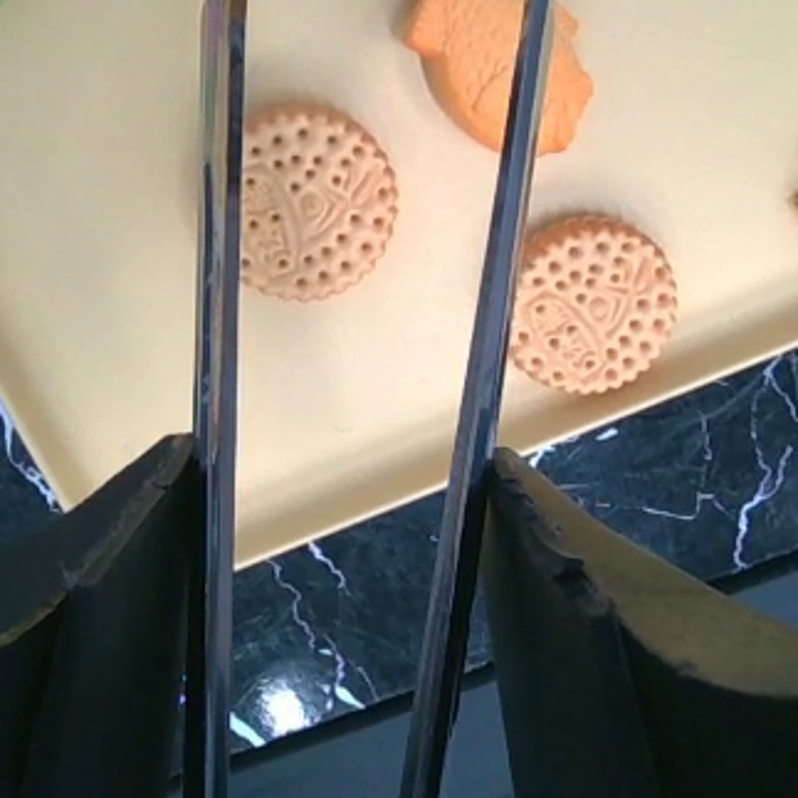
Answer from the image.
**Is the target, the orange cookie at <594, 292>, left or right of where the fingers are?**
right

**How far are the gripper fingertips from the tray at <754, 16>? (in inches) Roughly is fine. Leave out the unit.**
7

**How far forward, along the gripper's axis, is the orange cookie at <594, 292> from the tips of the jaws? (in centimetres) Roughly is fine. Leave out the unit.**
9

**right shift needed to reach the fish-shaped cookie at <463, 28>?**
Yep.

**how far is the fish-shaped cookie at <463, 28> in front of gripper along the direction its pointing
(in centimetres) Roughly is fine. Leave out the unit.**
12

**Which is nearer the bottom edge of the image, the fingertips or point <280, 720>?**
Point <280, 720>.

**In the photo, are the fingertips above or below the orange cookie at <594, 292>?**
Below.

